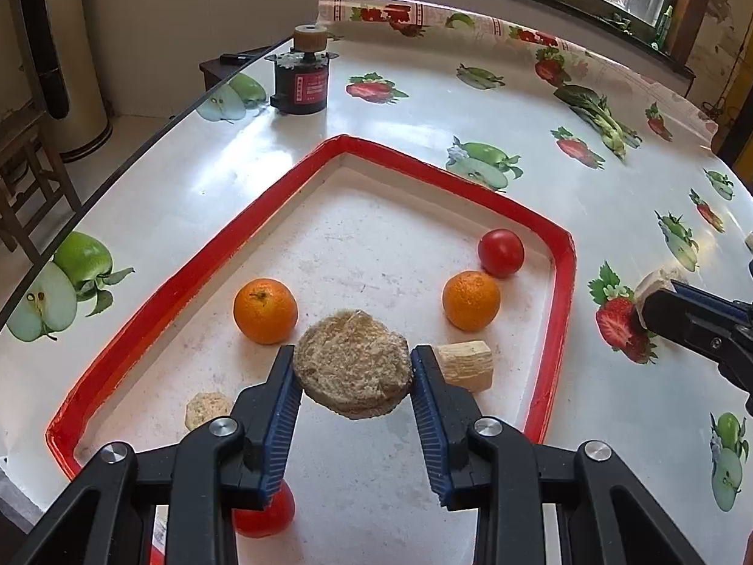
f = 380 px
- The tan round chunk width? In mm, please.
- 35 millimetres
- the orange, width
In mm, please.
- 34 millimetres
- So which is further, the tan round chunk or the red tray?
- the red tray
- Distance between the orange at (264, 310) and the tan round chunk at (351, 368) please
In mm, please.
- 93 millimetres
